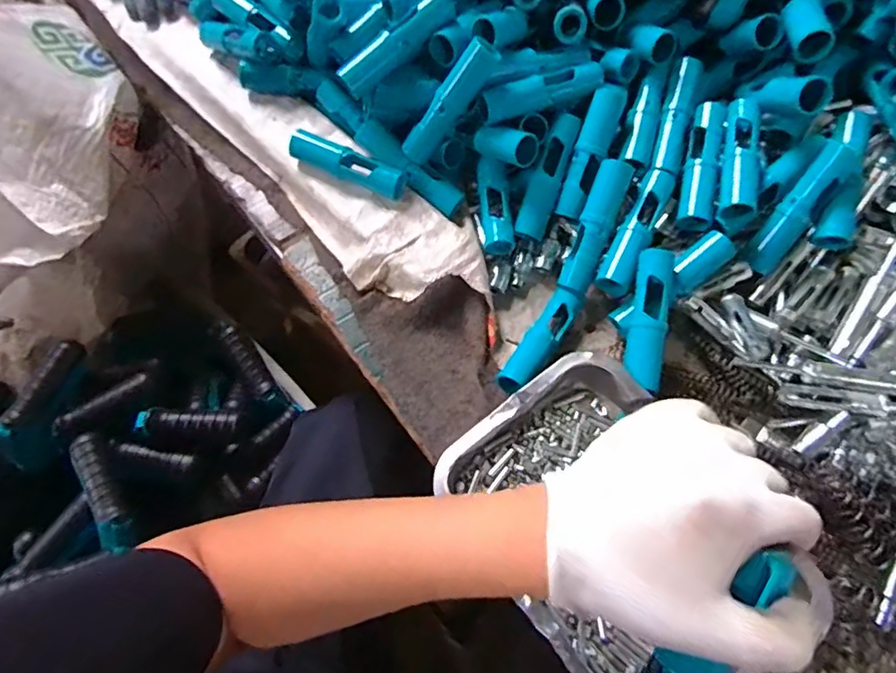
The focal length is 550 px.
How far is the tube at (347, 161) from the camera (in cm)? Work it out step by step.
Opposite edges: (288, 142), (406, 189)
Physical size: about 12.5 cm
Size in the image = sqrt((406 - 288)^2 + (189 - 142)^2) = 127 px
Depth = focal length * physical size / size in the image = 550 * 12.5 / 127 = 54.1 cm
